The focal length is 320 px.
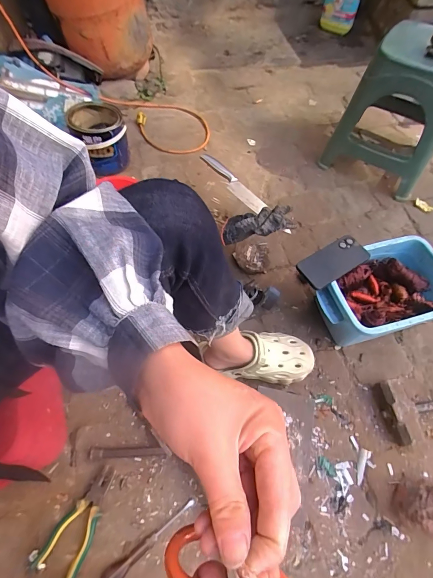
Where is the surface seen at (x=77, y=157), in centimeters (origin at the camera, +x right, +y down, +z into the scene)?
(-12.2, -11.6, 28.5)

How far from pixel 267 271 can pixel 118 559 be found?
67.8cm

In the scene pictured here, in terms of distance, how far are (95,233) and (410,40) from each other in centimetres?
100.6

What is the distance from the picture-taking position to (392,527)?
597 mm

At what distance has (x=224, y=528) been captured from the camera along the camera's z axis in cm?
17.7

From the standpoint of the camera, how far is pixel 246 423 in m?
0.195

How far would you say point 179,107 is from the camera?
1.212 m

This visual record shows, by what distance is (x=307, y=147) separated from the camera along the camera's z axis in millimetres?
1080

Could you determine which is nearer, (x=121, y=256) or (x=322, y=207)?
(x=121, y=256)

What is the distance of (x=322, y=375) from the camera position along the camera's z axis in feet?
2.413

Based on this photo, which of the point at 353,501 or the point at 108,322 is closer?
the point at 108,322

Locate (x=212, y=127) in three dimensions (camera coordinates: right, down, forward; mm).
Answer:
(-15, -573, 1153)

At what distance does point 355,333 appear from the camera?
0.667m

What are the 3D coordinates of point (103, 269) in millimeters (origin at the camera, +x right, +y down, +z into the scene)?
(-82, -14, 235)

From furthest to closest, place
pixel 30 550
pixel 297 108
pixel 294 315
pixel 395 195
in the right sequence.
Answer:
pixel 297 108
pixel 395 195
pixel 294 315
pixel 30 550

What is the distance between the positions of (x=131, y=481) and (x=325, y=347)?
0.507 metres

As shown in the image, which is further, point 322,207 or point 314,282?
point 322,207

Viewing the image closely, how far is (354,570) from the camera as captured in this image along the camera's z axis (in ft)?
1.866

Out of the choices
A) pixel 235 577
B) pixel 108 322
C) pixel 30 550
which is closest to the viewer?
pixel 235 577

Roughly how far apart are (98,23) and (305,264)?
1047 mm

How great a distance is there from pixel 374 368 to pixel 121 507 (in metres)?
0.605

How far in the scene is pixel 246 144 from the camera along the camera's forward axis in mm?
1099

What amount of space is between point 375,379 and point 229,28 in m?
1.574
